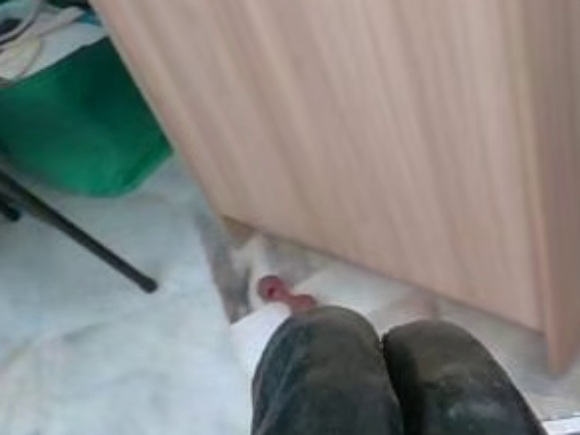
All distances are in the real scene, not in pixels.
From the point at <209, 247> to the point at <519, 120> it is 27.8 inches.
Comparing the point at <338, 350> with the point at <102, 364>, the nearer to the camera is the point at <338, 350>.
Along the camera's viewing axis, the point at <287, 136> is 36.1 inches out.
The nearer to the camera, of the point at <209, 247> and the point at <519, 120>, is the point at <519, 120>.
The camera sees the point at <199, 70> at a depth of 36.7 inches.
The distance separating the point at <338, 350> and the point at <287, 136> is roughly 33.4 inches.
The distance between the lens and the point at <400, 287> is 43.2 inches.
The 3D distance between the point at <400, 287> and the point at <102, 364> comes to 18.2 inches.
